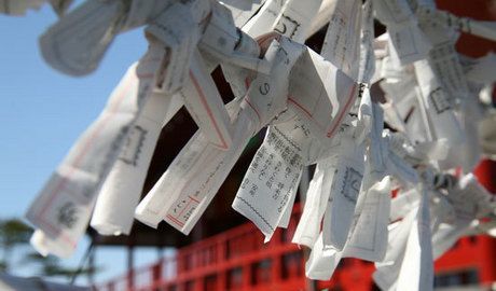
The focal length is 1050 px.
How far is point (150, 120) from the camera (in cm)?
43.5
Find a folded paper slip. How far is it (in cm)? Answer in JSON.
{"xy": [93, 157], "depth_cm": 40.4}
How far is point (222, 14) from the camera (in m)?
0.468
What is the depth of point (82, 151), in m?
0.406
